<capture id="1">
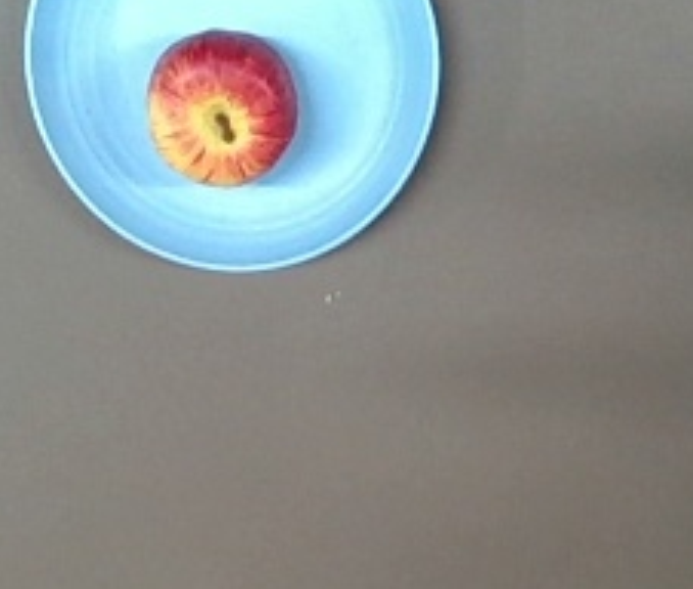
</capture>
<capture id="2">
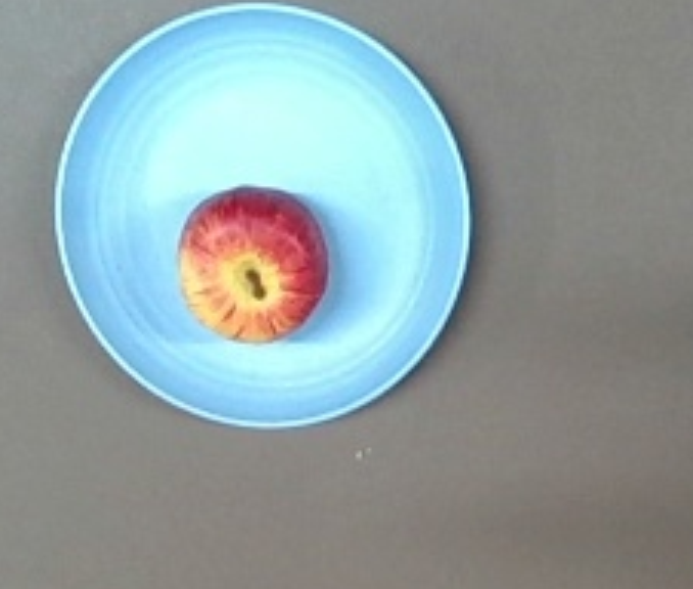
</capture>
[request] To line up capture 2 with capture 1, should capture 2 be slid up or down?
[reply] up
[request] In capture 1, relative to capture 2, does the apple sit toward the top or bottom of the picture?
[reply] top
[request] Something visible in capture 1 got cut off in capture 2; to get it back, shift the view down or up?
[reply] down
